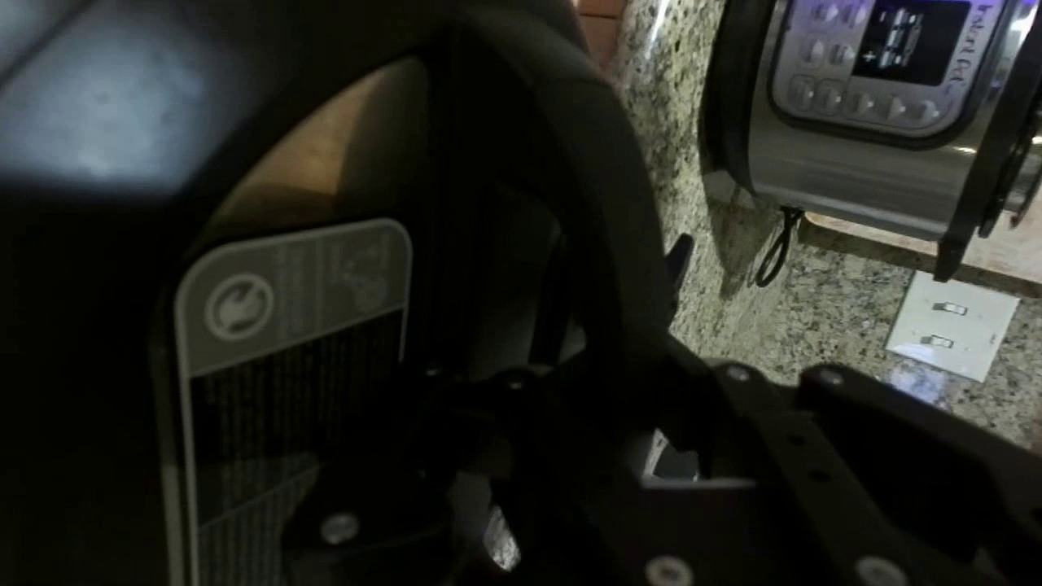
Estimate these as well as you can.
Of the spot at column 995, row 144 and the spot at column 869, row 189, the spot at column 995, row 144 is higher.
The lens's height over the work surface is 0.190 m.
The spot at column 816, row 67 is 0.079 m above the work surface.
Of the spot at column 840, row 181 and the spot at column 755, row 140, the spot at column 840, row 181 is higher.
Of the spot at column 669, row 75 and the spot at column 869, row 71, the spot at column 869, row 71 is higher.
